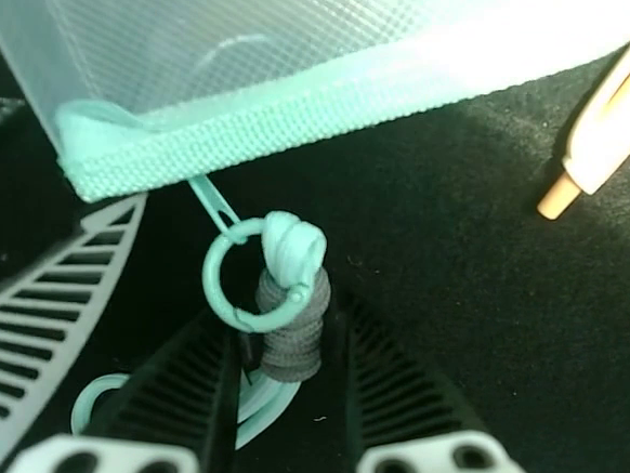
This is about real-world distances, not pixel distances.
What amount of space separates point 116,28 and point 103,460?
0.298 ft

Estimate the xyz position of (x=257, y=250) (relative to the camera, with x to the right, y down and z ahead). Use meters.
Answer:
(-0.017, 0.004, 0.142)

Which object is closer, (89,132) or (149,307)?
(89,132)

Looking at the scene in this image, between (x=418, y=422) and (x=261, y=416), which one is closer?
(x=418, y=422)

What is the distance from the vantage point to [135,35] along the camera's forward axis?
0.113 m

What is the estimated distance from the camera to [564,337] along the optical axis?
155mm

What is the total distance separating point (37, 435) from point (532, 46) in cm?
21.3

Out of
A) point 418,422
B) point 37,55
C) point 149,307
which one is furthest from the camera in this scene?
point 149,307

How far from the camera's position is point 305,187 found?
13.1 cm

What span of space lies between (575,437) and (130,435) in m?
0.165

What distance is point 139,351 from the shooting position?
165 millimetres

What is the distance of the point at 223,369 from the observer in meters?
0.101

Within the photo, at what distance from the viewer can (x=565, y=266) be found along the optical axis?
0.462ft

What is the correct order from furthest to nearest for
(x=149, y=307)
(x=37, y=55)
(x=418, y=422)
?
(x=149, y=307) → (x=37, y=55) → (x=418, y=422)

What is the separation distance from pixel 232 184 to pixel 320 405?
90mm

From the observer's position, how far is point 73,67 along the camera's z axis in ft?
0.384

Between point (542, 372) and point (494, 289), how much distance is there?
0.041m

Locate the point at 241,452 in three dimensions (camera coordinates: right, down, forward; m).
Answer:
(-0.028, 0.085, 0.192)

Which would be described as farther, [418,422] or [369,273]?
[369,273]

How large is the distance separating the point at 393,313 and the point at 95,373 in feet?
0.344

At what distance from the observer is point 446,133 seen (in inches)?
4.79

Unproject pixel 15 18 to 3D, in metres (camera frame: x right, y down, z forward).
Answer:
(-0.068, -0.049, 0.111)

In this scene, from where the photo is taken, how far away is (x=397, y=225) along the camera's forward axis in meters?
0.136
